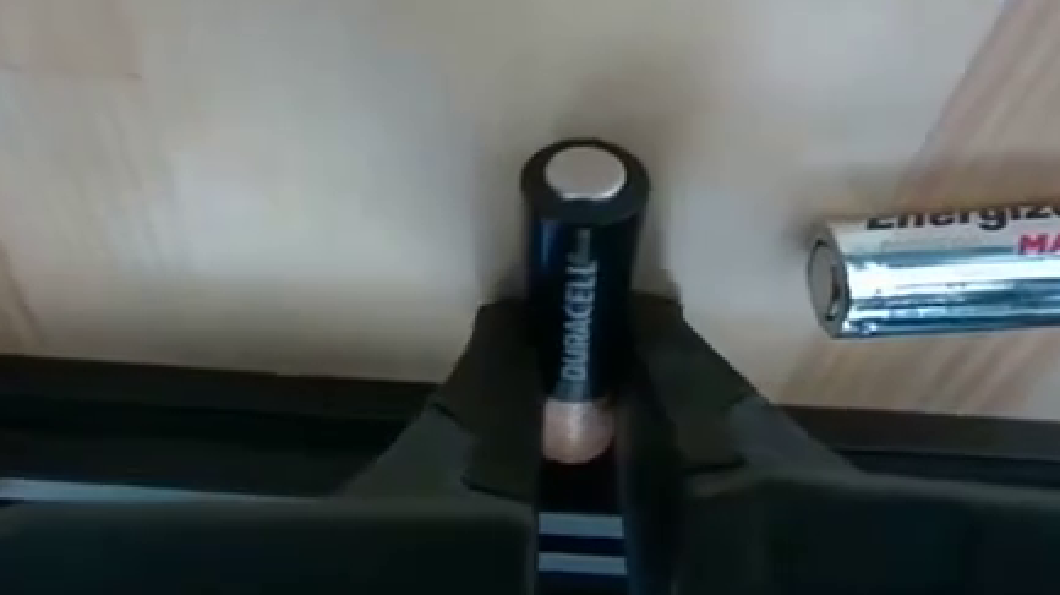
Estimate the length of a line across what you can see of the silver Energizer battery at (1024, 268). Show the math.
True size ≈ 1.3 cm
Opposite edges: (1020, 204), (1028, 326)
Size in the image = √((1028 − 1020)² + (326 − 204)²) = 122 px
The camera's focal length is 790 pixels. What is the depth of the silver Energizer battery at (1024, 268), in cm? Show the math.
Depth = focal length × true size / size in the image = 790 × 1.3 / 122 = 8.4 cm
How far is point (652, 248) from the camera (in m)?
0.097
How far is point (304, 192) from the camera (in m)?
0.096
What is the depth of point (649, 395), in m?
0.077
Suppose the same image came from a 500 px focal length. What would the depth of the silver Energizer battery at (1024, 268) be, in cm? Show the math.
Depth = focal length × true size / size in the image = 500 × 1.3 / 122 = 5.3 cm
